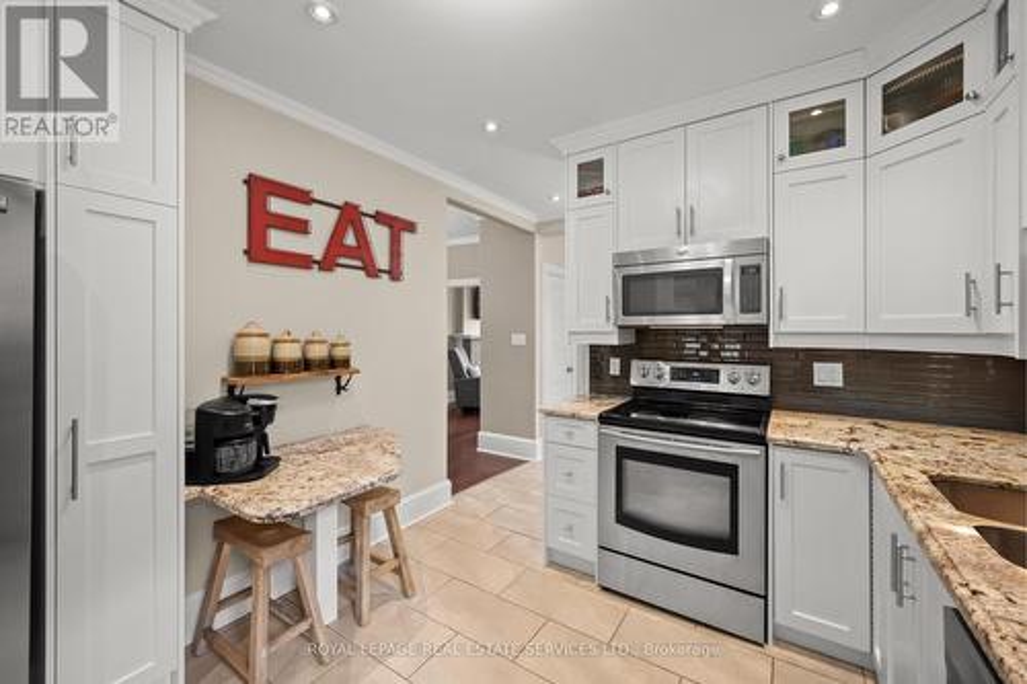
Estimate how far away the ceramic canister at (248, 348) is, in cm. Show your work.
Opposite edges: (251, 322), (251, 376)
True size ≈ 26.1 cm
Size in the image = 376 − 322 = 54 px
Focal length ≈ 440 px
Distance from the camera = focal length × true size ÷ size in the image = 440 × 26.1 ÷ 54 = 212.7 cm
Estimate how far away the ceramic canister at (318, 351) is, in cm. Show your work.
Opposite edges: (315, 331), (315, 370)
True size ≈ 21.3 cm
Size in the image = 370 − 331 = 39 px
Distance from the camera = focal length × true size ÷ size in the image = 440 × 21.3 ÷ 39 = 240.3 cm
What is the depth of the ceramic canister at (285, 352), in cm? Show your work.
Opposite edges: (287, 331), (287, 373)
True size ≈ 21.1 cm
Size in the image = 373 − 331 = 42 px
Distance from the camera = focal length × true size ÷ size in the image = 440 × 21.1 ÷ 42 = 221.0 cm
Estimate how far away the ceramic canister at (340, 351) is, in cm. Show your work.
Opposite edges: (340, 335), (340, 368)
True size ≈ 18.9 cm
Size in the image = 368 − 335 = 33 px
Distance from the camera = focal length × true size ÷ size in the image = 440 × 18.9 ÷ 33 = 252.0 cm
